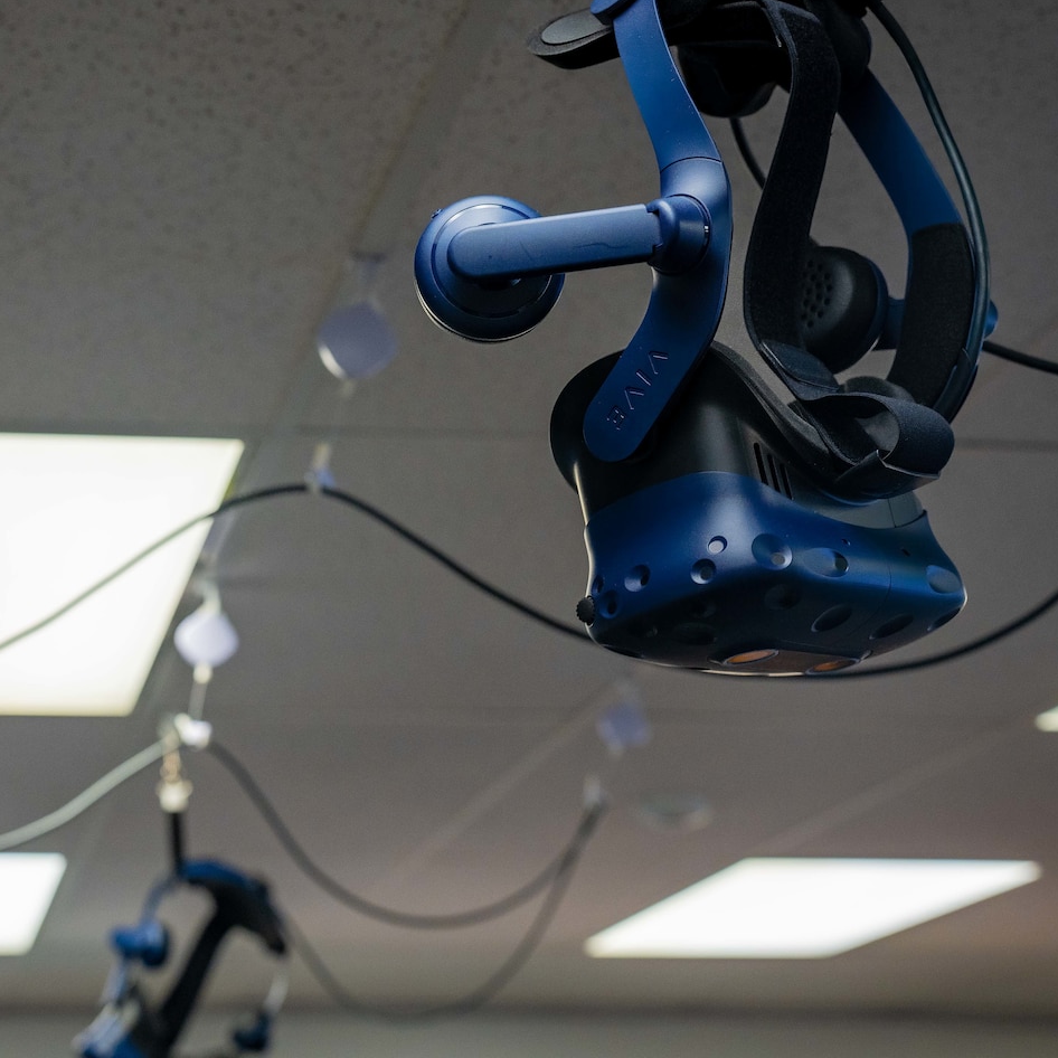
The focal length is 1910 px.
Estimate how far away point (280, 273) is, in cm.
147.0
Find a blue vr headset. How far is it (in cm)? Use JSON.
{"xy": [680, 402], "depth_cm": 76.2}
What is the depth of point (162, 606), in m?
2.054
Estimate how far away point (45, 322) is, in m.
1.525
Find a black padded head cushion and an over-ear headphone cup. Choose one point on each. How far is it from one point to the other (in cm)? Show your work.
Black padded head cushion: pixel (782, 271), depth ≈ 77.8 cm
Over-ear headphone cup: pixel (840, 305), depth ≈ 82.9 cm
Difference across the image ≈ 3.9 cm
Depth difference = 82.9 − 77.8 = 5.1 cm
Straight-line distance = √(difference across the image² + depth difference²) = √(3.9² + 5.1²) = 6.4 cm
